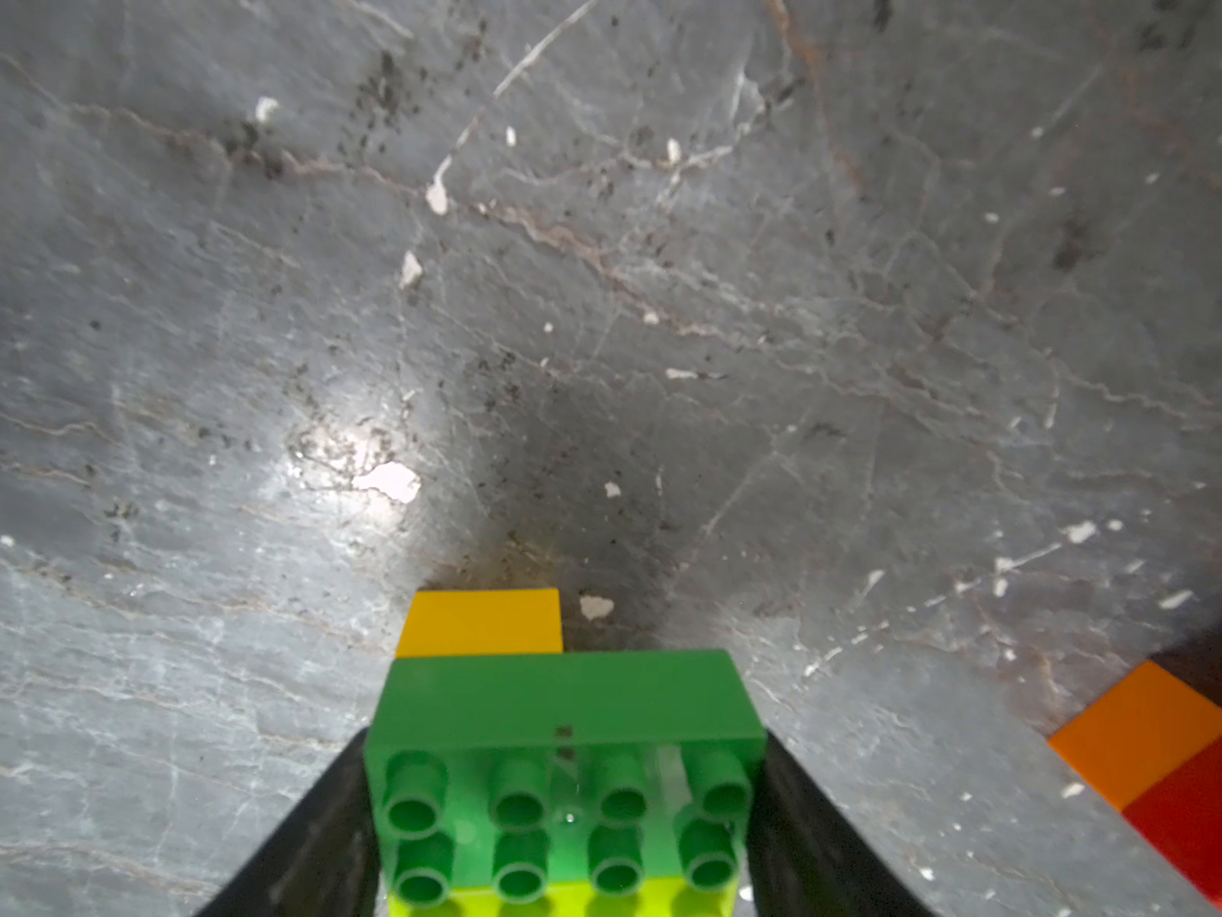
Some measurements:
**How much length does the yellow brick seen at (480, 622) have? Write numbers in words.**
three centimetres

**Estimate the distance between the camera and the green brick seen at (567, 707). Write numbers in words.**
ten centimetres

